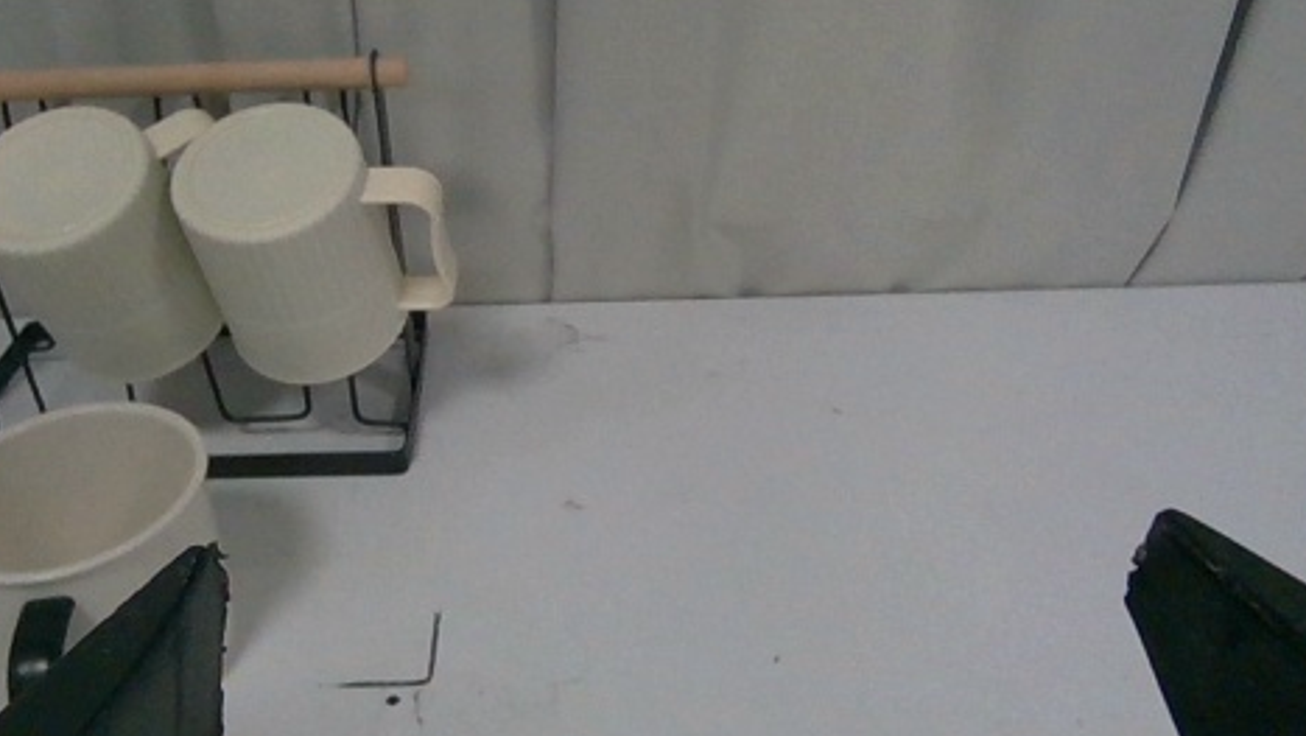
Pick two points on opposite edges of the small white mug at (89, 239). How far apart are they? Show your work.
Actual size ≈ 11.2 cm
Endpoints: (83, 106), (95, 372)
Apparent size = √((95 - 83)² + (372 - 106)²) = 266 px
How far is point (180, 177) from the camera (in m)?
0.43
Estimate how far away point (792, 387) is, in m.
0.56
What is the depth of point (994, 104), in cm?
55.6
